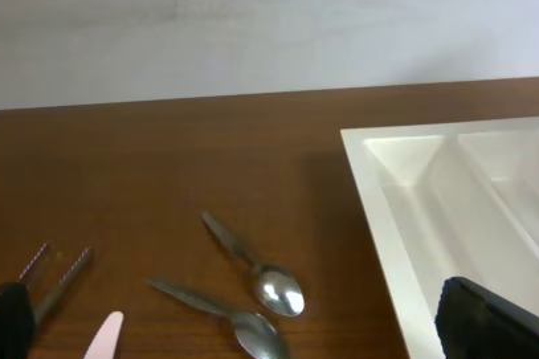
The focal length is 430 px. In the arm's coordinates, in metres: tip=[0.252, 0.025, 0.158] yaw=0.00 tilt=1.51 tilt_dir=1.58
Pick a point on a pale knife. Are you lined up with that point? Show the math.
Pale knife: pixel (97, 355)
Where the gripper would land if it went straight down: below the image
Error right in the image ≈ -0.106 m
Error up in the image ≈ 0.105 m
Image right, in the arm's axes = (cos(yaw), sin(yaw)) = (cos(0.00), sin(0.00)) = (1.000, 0.000)
Image up, in the arm's axes = (-sin(yaw), cos(yaw)) = (0.000, 1.000)
Move = error right × image right + error up × image up = -0.106 × (1.000, 0.000) + 0.105 × (0.000, 1.000) = (-0.106, 0.105) m
Goal = tip + move = (0.252, 0.025) + (-0.106, 0.105) = (0.146, 0.130) m
Distance to move = √((-0.106)² + 0.105²) = 0.149 m
Lined up (within 0.02 m)? 0.149 ≥ 0.02, so no
